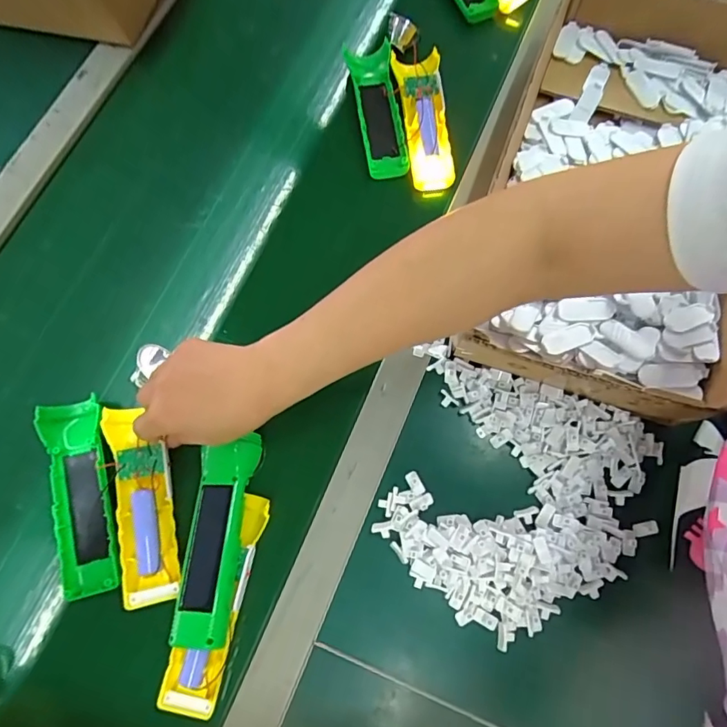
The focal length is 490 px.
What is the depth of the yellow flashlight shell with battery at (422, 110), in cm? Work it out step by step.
Opposite edges: (416, 62), (432, 192)
Real size: about 13.8 cm
Size in the image = sqrt((432 - 416)^2 + (192 - 62)^2) = 131 px
Distance from the camera = focal length * real size / size in the image = 490 * 13.8 / 131 = 51.6 cm
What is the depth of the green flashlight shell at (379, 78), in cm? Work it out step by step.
Opposite edges: (367, 54), (394, 178)
Real size: about 13.6 cm
Size in the image = sqrt((394 - 367)^2 + (178 - 54)^2) = 127 px
Distance from the camera = focal length * real size / size in the image = 490 * 13.6 / 127 = 52.5 cm
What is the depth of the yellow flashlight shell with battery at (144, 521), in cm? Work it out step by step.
Opposite edges: (129, 407), (155, 604)
Real size: about 16.4 cm
Size in the image = sqrt((155 - 129)^2 + (604 - 407)^2) = 199 px
Distance from the camera = focal length * real size / size in the image = 490 * 16.4 / 199 = 40.4 cm
